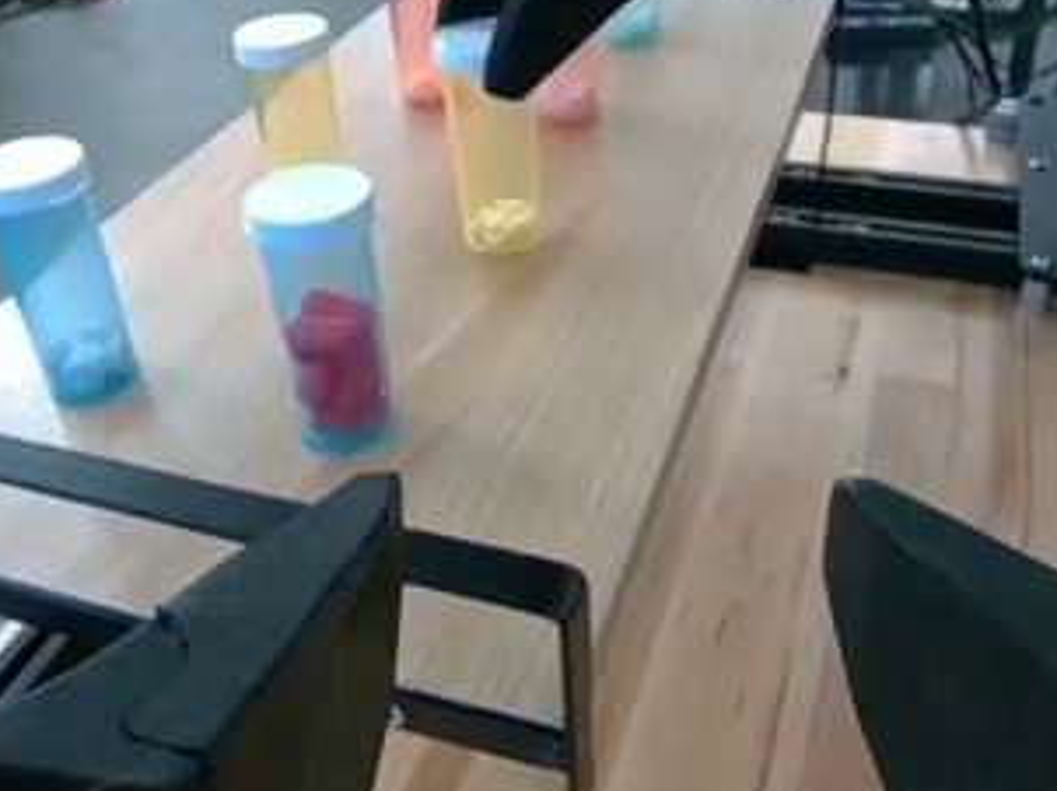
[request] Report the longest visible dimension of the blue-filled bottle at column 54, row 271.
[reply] 6.4 cm.
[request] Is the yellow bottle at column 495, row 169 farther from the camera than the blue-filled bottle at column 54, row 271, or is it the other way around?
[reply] The yellow bottle.
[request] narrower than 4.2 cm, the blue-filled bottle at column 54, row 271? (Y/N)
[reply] Y.
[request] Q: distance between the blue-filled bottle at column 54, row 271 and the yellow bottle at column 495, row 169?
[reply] 11.6 cm.
